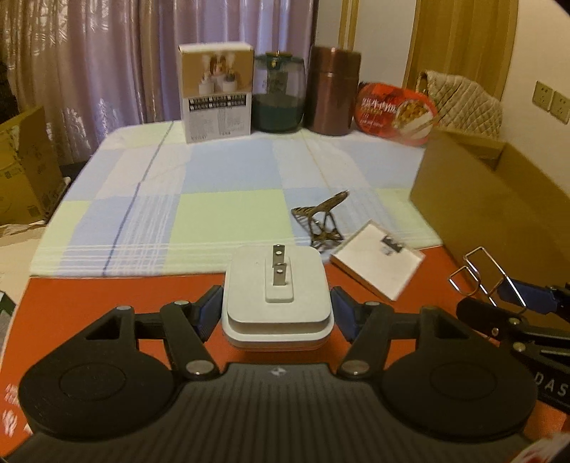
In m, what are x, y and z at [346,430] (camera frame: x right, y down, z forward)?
(0.013, 0.040, 0.040)

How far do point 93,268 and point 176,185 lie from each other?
17.9 centimetres

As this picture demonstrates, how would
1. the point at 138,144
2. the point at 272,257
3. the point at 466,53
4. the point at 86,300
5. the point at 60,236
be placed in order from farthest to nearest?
1. the point at 466,53
2. the point at 138,144
3. the point at 60,236
4. the point at 86,300
5. the point at 272,257

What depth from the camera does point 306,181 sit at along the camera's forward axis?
40.9 cm

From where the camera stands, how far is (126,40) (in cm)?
92.5

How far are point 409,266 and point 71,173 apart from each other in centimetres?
165.9

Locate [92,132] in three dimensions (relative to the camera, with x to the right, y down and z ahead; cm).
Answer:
(-108.6, -55.5, 120.4)

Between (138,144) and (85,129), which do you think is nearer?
(138,144)

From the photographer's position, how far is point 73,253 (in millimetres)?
262

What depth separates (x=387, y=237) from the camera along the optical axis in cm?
32.1

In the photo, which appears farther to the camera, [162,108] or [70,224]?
[162,108]

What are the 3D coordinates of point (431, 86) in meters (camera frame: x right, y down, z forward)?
(0.404, -0.376, 0.550)

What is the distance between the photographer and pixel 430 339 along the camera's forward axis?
0.220 ft

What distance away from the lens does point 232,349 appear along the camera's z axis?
8.06 inches

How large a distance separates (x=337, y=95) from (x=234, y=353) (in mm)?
507

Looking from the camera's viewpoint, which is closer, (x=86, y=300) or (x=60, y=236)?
(x=86, y=300)

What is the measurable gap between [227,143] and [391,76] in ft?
1.79

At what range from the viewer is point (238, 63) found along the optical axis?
0.41 m

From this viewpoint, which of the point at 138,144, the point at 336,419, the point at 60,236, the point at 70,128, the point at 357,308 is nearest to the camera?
the point at 336,419

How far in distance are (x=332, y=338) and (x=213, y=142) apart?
41.8 centimetres

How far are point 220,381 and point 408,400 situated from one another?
1.73 inches

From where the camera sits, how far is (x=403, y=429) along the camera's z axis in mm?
38

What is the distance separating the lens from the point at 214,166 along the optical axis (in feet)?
1.39
